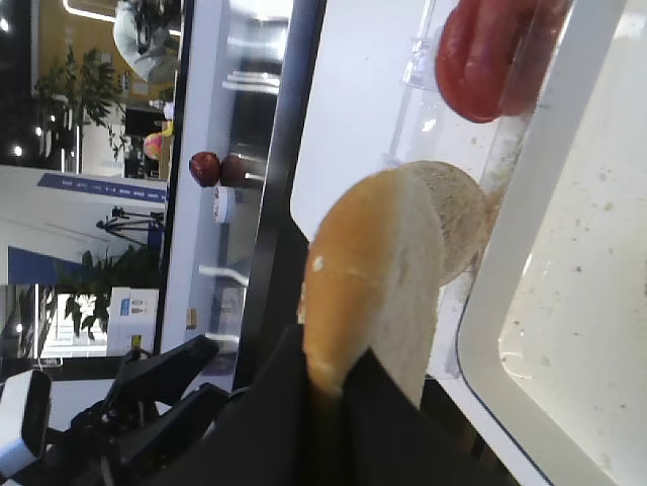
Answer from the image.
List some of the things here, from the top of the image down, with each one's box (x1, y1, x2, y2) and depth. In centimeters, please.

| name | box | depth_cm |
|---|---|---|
| red tomato | [436, 0, 569, 123] | 27.6 |
| white cutting board | [291, 0, 427, 241] | 55.2 |
| white plastic tray | [291, 0, 647, 486] | 27.4 |
| clear plastic container | [378, 0, 568, 378] | 40.7 |
| green potted plant | [35, 47, 126, 158] | 482.7 |
| dark red apple | [189, 152, 220, 187] | 118.4 |
| green potted plant | [57, 245, 161, 339] | 464.9 |
| white cardboard box | [107, 288, 159, 355] | 194.4 |

